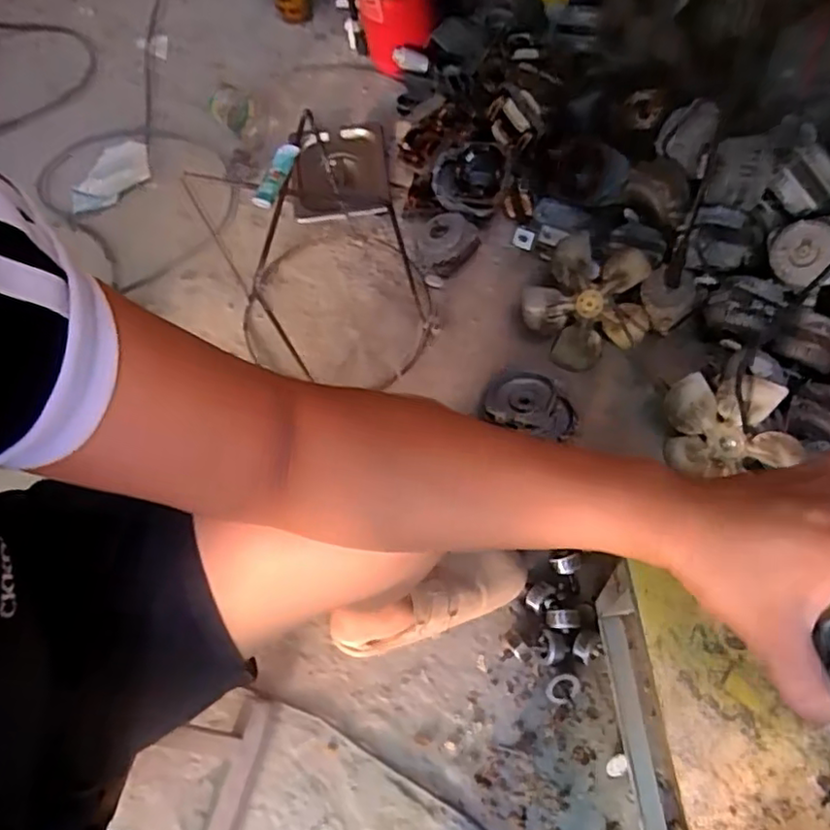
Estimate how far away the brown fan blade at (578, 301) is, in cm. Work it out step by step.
Edge pixels: (583, 232), (583, 371)
True size: about 19.8 cm
Size in pixels = 371 - 232 = 139 px
Focal length: about 630 px
Distance = focal length * true size / size in pixels = 630 * 19.8 / 139 = 89.7 cm
